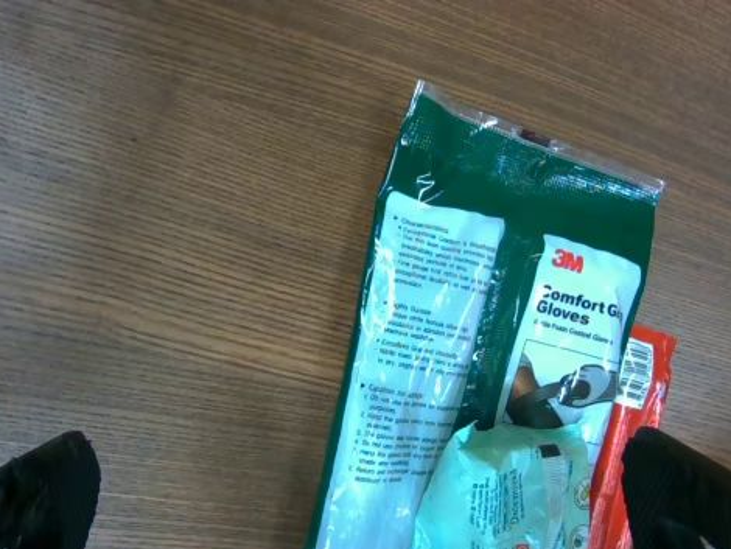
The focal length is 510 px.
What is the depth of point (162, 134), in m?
0.189
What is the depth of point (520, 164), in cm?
21.8
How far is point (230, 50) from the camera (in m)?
0.195
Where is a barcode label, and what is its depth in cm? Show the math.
Location: (638, 355)
Edge pixels: (630, 406), (642, 342)
Apparent size = √((642 − 630)² + (406 − 342)²) = 65 px
Actual size ≈ 3.1 cm
Depth = focal length × actual size ÷ apparent size = 510 × 3.1 ÷ 65 = 24.3 cm
